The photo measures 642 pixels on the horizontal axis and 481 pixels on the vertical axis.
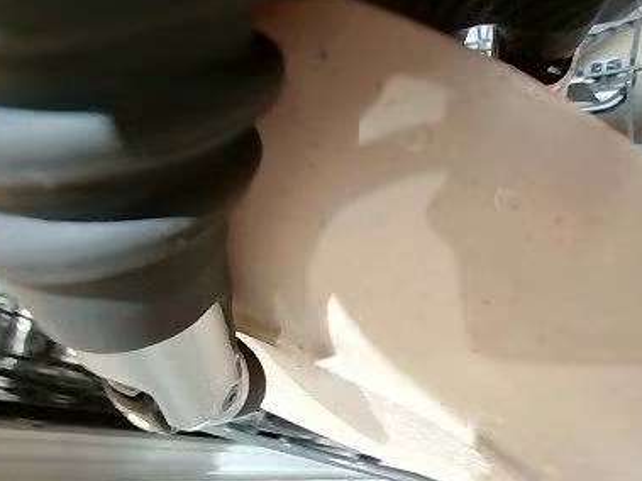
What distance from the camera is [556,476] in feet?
0.41

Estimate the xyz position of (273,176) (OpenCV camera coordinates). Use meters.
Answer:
(-0.007, -0.010, 0.087)

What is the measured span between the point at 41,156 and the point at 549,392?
0.311 feet

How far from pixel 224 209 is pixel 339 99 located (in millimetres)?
24

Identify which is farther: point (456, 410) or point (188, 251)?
point (456, 410)

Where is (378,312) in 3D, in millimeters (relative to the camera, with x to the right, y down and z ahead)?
(11, 14, 102)

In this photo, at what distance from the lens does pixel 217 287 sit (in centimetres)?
8.5

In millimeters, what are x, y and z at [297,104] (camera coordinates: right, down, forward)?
(-3, -19, 81)

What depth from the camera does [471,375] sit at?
0.11 metres

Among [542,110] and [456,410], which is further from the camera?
[456,410]

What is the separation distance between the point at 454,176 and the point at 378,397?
59 mm

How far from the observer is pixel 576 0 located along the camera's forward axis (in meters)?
0.10

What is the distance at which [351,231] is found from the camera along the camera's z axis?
0.09 meters

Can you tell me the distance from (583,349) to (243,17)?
0.248 feet

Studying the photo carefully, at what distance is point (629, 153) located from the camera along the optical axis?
0.264 ft

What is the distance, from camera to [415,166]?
8.4 cm

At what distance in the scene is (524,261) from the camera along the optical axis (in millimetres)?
87

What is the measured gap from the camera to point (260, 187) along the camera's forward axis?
87 mm

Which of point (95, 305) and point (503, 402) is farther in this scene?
point (503, 402)

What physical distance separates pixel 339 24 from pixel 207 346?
0.05 m

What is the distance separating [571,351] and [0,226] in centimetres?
8.9
